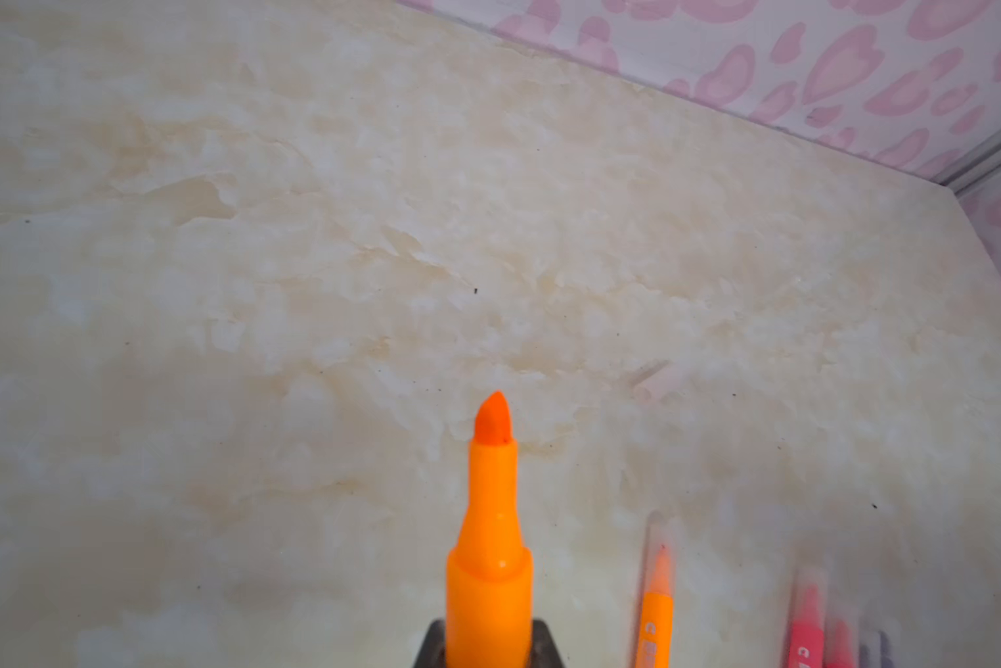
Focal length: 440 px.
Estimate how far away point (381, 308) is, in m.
0.255
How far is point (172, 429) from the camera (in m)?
0.199
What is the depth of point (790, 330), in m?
0.368
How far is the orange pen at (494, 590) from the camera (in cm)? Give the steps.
Physical size ~ 1.4 cm
Edges: (447, 589), (531, 591)
Size in pixels = sqrt((531 - 447)**2 + (591 - 589)**2) = 84 px
Depth = focal length * physical size / size in pixels = 440 * 1.4 / 84 = 7.3 cm
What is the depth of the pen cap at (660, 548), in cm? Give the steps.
Physical size ~ 4.2 cm
Edges: (659, 593), (662, 515)
Size in pixels = sqrt((662 - 659)**2 + (593 - 515)**2) = 78 px
Depth = focal length * physical size / size in pixels = 440 * 4.2 / 78 = 23.7 cm
